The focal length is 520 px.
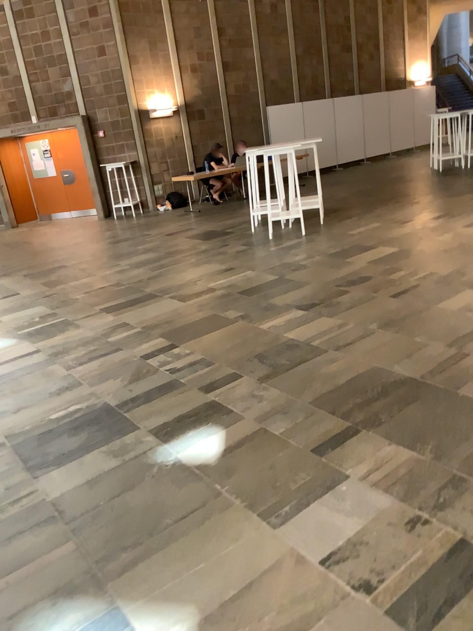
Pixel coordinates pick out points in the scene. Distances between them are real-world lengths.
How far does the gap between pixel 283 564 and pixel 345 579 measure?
22 centimetres

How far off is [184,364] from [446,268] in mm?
2634

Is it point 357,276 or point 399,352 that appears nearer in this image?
point 399,352

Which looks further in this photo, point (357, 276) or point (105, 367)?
point (357, 276)

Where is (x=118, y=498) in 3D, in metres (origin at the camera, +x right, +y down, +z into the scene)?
(-0.52, 0.85, 2.33)

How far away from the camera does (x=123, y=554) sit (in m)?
2.01

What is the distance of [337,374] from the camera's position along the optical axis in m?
3.18

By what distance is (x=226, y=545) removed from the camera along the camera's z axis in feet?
6.53

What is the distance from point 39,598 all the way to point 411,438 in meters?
1.70

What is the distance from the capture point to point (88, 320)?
4.79m

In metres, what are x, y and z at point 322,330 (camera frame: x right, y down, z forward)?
(0.65, 0.16, 3.86)

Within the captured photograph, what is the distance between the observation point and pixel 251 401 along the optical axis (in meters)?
3.01

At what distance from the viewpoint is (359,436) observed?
8.32 ft

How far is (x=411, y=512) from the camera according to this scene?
202cm

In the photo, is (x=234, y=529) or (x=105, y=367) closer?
(x=234, y=529)

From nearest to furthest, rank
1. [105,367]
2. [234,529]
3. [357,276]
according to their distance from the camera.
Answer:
1. [234,529]
2. [105,367]
3. [357,276]

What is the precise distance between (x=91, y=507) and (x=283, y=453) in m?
0.90

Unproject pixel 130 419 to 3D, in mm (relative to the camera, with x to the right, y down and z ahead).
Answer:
(-599, 631, 2979)

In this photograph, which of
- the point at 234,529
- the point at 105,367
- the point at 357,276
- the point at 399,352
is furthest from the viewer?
the point at 357,276

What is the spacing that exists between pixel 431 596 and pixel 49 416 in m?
2.30

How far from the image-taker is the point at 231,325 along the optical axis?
13.8ft

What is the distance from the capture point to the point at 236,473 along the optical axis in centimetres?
240

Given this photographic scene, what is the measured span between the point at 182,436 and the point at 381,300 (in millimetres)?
2235
